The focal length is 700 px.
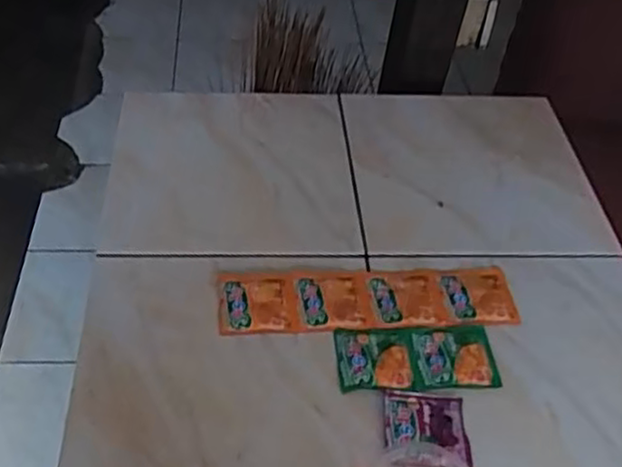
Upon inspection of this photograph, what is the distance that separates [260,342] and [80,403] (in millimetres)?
176

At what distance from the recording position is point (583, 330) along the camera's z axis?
748 mm

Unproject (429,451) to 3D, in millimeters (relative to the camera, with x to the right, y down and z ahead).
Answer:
(89, 164, 539)

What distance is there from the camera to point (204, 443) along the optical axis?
0.619 metres

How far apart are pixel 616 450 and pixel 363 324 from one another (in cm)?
25.5

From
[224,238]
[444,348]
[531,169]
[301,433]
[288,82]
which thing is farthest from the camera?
[288,82]

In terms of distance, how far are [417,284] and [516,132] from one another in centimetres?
30.6

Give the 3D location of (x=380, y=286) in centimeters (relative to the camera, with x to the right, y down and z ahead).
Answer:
(7.4, 5.6, 75.0)

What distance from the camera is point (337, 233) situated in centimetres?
79.8

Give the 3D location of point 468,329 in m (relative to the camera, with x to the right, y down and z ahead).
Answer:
(0.159, 0.097, 0.721)

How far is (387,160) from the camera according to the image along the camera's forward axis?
0.874 metres

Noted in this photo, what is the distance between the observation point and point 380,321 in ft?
2.369

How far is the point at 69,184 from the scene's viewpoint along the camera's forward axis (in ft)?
5.245

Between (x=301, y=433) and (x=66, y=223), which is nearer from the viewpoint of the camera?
(x=301, y=433)

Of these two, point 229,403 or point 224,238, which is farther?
point 224,238

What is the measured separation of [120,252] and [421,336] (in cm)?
33.1

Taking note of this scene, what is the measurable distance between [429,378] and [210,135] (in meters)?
0.402

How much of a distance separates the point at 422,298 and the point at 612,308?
8.17 inches

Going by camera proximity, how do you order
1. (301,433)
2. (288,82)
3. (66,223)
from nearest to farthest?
(301,433), (288,82), (66,223)

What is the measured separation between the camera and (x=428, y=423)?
653mm

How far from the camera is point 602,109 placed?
5.232ft

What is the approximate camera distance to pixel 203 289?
2.386 feet

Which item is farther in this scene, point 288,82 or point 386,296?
point 288,82
